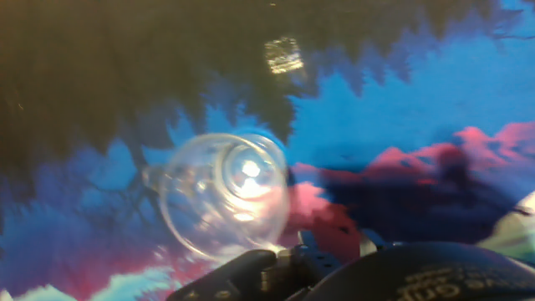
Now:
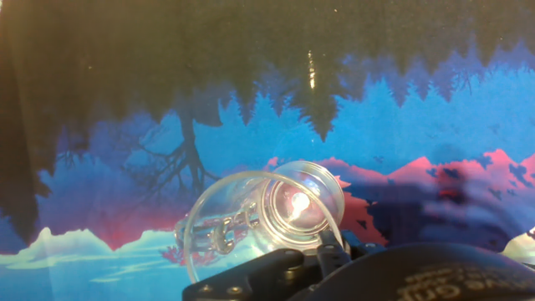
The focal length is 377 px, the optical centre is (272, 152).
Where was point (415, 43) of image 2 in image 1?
[363, 28]
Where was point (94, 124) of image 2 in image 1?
[37, 168]
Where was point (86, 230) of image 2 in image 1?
[49, 286]
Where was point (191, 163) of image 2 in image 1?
[149, 194]
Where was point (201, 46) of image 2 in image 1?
[137, 66]
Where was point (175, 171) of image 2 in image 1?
[133, 207]
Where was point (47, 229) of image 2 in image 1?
[5, 291]
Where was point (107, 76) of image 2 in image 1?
[41, 115]
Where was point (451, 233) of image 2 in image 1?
[436, 222]
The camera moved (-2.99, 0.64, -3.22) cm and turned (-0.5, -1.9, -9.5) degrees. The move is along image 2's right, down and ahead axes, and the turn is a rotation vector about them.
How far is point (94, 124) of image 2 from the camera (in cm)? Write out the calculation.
Same point in image 1: (37, 168)
Lens distortion: small
Without the rotation = (37, 168) rotated by (0.5, 1.9, 9.5) degrees = (55, 127)
Shift in x = 55 − 94 = -39 px
Pixels from centre = 55 − 272 = -217 px
Depth = (focal length × move right − pixels from centre × move ahead) / shift = (377 × (-2.99) − (-217) × (-3.22)) / (-39) = (-1127.23 − 698.74) / (-39) = -1825.97 / (-39) = 46.8 cm
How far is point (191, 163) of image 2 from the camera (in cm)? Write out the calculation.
Same point in image 1: (149, 194)
Lens distortion: small
Without the rotation = (149, 194) rotated by (0.5, 1.9, 9.5) degrees = (158, 171)
Shift in x = 158 − 191 = -33 px
Pixels from centre = 158 − 272 = -114 px
Depth = (focal length × move right − pixels from centre × move ahead) / shift = (377 × (-2.99) − (-114) × (-3.22)) / (-33) = (-1127.23 − 367.08) / (-33) = -1494.31 / (-33) = 45.3 cm
